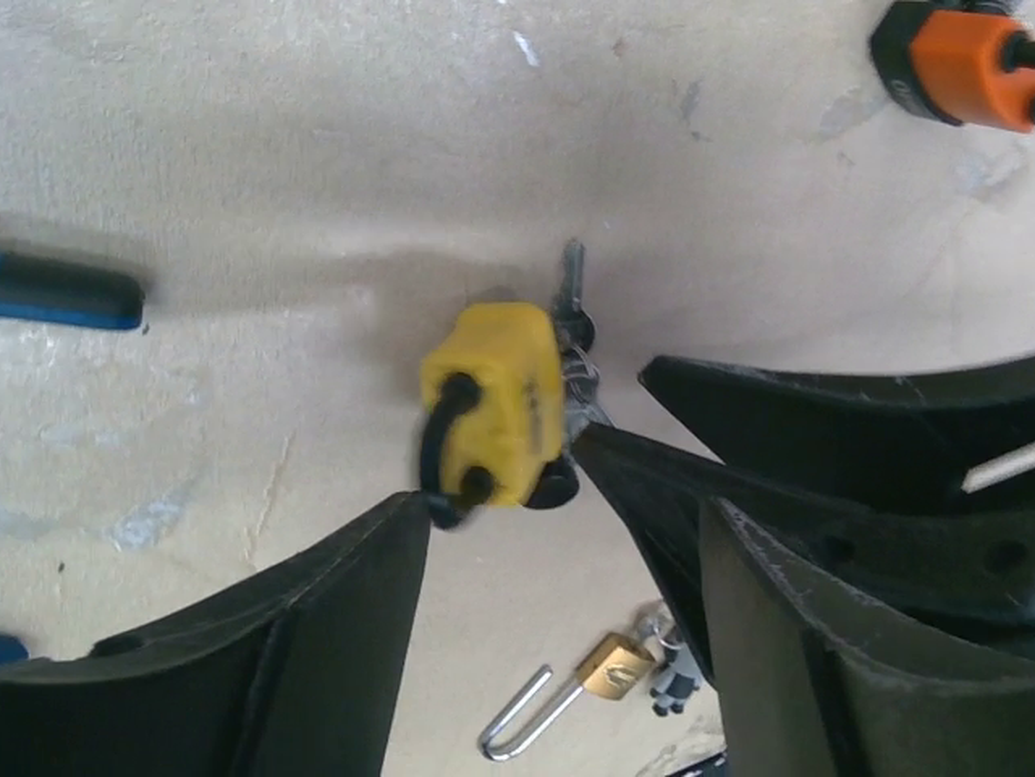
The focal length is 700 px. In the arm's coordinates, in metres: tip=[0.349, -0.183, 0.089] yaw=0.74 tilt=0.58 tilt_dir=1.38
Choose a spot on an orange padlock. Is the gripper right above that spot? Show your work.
Orange padlock: at (979, 62)
Spot straight below the gripper: (507, 439)
Gap right in the image ≈ 0.147 m
Gap up in the image ≈ 0.082 m
Image right, in the arm's axes = (cos(yaw), sin(yaw)) = (cos(0.74), sin(0.74)) = (0.738, 0.674)
Image up, in the arm's axes = (-sin(yaw), cos(yaw)) = (-0.674, 0.738)
Move = gap right × image right + gap up × image up = 0.147 × (0.738, 0.674) + 0.082 × (-0.674, 0.738) = (0.053, 0.160) m
New position = tip + move = (0.349, -0.183) + (0.053, 0.160) = (0.402, -0.023) m
Distance to move = √(0.053² + 0.160²) = 0.169 m
Lined up (within 0.02 m)? 0.169 ≥ 0.02, so no
